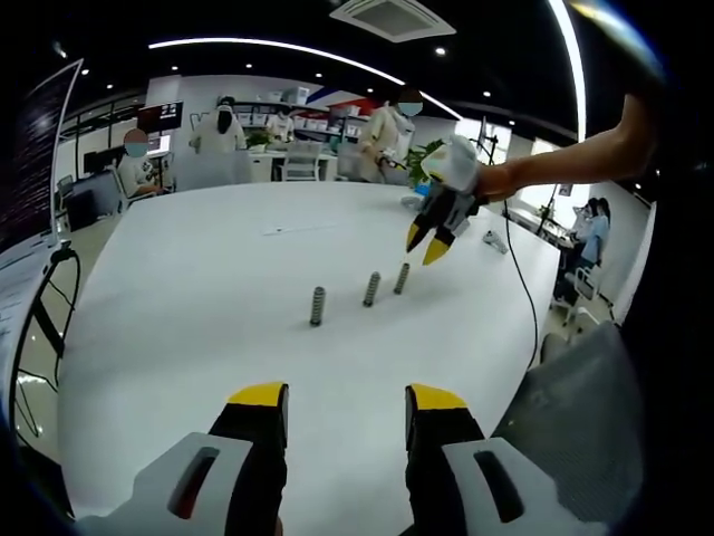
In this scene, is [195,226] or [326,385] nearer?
[326,385]

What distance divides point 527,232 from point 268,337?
1839 mm

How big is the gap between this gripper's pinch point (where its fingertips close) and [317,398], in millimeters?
136

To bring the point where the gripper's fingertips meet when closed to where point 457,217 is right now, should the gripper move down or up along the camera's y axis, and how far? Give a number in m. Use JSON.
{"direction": "up", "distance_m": 0.150}

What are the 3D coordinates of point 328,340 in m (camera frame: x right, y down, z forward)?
(-0.029, 0.082, 0.301)

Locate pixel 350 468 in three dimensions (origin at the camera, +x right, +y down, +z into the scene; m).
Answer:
(0.000, 0.174, 0.164)

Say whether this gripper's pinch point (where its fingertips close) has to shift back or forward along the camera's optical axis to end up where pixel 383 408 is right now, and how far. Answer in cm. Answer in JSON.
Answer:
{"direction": "forward", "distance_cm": 11.1}

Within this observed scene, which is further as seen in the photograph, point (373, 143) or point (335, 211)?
point (373, 143)

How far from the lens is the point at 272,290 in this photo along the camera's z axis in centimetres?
36.6

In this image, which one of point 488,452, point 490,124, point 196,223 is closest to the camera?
point 488,452

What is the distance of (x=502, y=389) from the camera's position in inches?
10.10

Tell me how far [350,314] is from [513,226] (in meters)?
1.70

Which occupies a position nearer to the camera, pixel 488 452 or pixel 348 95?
pixel 488 452

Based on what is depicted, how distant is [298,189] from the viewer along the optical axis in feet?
3.23

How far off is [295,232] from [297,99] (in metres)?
5.59

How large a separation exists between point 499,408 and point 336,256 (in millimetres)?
415

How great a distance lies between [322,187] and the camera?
110.4cm

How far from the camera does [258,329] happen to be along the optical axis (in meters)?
0.29

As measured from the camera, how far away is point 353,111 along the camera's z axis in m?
4.81

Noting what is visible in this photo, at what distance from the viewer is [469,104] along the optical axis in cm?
374.6

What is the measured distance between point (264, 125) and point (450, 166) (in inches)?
217.15

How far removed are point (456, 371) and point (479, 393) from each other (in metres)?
0.05

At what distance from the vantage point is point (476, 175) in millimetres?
286

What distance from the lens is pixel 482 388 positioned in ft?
0.85

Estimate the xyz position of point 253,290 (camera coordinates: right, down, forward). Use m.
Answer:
(-0.155, 0.021, 0.355)

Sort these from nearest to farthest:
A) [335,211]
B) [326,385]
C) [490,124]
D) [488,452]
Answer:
[488,452] → [326,385] → [335,211] → [490,124]

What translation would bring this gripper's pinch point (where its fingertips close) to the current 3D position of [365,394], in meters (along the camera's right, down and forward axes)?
(0.013, 0.072, 0.124)
